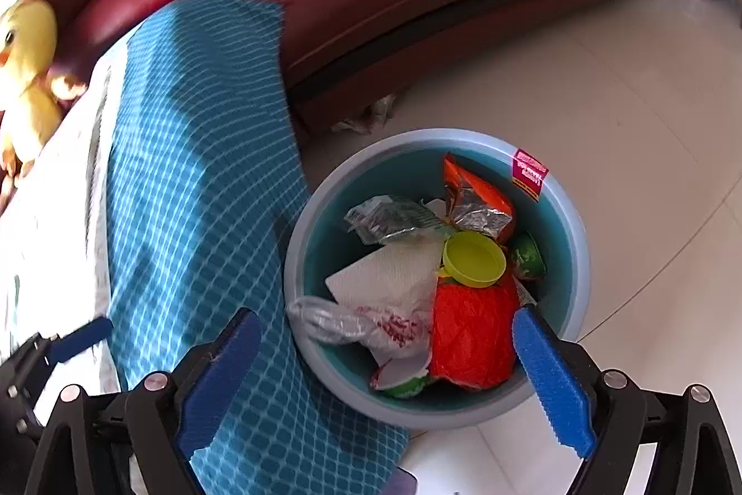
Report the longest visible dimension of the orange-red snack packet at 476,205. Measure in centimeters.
about 7.2 cm
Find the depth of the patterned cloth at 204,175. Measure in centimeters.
about 23.6 cm
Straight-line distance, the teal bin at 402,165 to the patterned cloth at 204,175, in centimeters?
about 16.9 cm
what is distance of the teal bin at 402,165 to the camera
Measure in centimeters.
about 30.3 cm
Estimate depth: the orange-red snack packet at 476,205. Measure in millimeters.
about 271 mm
